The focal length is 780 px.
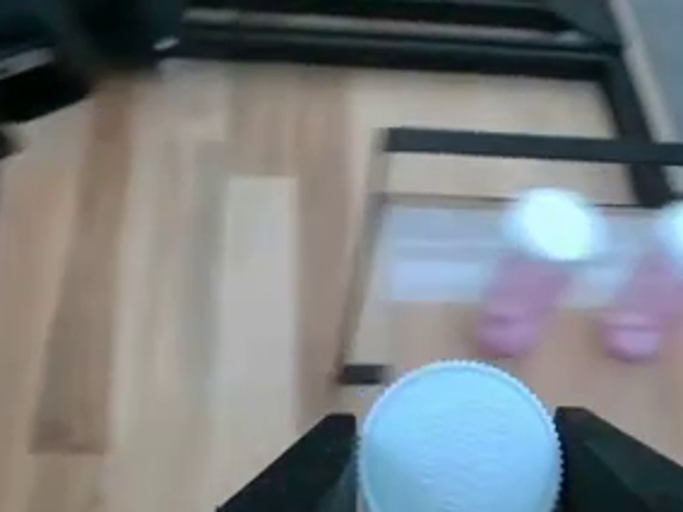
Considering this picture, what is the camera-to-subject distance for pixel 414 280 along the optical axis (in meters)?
0.280

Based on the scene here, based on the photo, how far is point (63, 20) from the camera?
0.228 metres

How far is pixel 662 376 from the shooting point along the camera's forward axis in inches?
10.50

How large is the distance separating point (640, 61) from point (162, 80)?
1.149 feet

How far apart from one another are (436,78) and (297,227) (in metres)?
0.174

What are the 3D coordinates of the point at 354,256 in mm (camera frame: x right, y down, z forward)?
(9, 1, 469)

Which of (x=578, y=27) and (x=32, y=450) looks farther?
(x=578, y=27)

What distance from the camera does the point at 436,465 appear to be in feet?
0.317

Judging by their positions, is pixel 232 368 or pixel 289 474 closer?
pixel 289 474

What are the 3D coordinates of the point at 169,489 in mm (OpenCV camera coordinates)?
(-84, 114, 375)

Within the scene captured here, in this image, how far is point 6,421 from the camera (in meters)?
0.388

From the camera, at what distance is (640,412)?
0.257 metres

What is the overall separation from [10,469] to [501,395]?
1.114 ft

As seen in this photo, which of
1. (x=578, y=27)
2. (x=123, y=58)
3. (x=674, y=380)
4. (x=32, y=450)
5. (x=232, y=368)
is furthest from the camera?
(x=578, y=27)

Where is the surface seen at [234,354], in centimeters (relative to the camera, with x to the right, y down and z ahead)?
(-5.7, 5.4, 42.1)

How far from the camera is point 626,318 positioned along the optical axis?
0.263 meters

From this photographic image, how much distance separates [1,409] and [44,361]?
0.032 m

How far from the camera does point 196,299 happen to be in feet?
1.443

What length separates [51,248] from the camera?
0.452m

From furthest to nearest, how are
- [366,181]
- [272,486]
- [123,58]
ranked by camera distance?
[123,58] → [366,181] → [272,486]

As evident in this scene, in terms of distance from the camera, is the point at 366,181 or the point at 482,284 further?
the point at 366,181

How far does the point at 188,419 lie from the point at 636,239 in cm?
23.5

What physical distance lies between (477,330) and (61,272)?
268 millimetres
